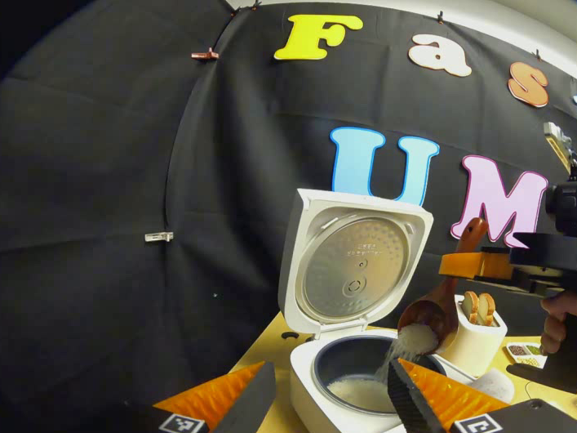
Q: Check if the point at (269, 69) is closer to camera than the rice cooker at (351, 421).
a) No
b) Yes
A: a
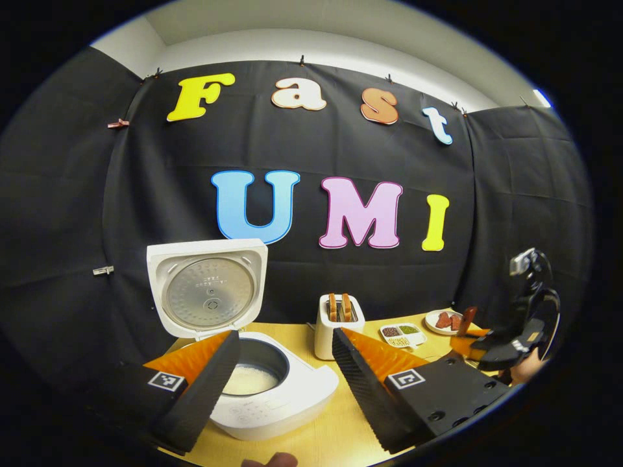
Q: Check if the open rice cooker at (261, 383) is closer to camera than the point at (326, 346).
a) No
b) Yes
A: b
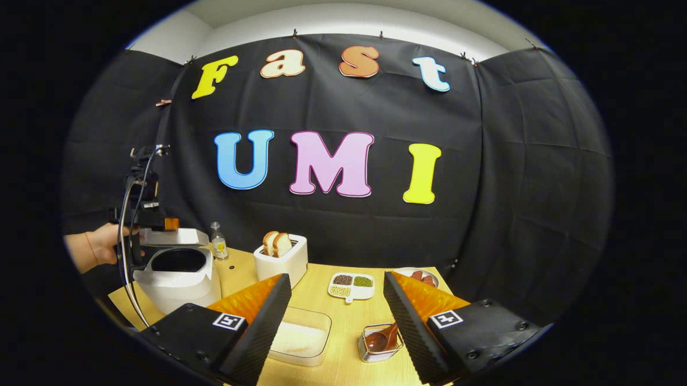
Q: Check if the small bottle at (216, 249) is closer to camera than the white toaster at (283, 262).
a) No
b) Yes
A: a
